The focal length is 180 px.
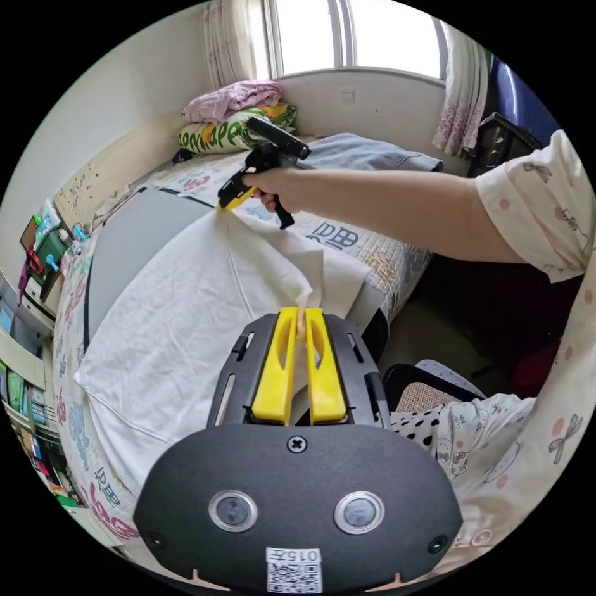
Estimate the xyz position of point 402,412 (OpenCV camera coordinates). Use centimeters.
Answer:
(29.7, 32.1, 39.0)

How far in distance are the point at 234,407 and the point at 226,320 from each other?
218 mm

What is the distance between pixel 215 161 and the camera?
1064 mm

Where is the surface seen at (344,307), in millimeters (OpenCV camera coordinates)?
(73, 15, 272)

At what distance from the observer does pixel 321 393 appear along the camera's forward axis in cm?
6.7

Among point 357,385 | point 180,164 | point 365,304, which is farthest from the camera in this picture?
point 180,164

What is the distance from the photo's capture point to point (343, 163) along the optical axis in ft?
1.545

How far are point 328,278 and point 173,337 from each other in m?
0.288

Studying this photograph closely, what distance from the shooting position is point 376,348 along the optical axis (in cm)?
28.2

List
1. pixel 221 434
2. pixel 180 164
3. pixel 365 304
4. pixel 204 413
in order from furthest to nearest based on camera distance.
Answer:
pixel 180 164 > pixel 365 304 > pixel 204 413 > pixel 221 434

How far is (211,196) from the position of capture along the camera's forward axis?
606 mm

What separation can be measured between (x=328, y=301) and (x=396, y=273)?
225mm

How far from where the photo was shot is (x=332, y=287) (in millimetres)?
296

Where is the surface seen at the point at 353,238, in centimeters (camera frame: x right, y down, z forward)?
(13.0, -14.0, 39.4)

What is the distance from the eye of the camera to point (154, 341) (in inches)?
9.91

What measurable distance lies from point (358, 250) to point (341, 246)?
4.0 cm

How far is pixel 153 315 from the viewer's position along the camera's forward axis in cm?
27.4

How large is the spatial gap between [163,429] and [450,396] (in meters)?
0.732

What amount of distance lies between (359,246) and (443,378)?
0.542 m

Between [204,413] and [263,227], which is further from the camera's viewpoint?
[263,227]

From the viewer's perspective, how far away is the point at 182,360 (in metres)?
0.227
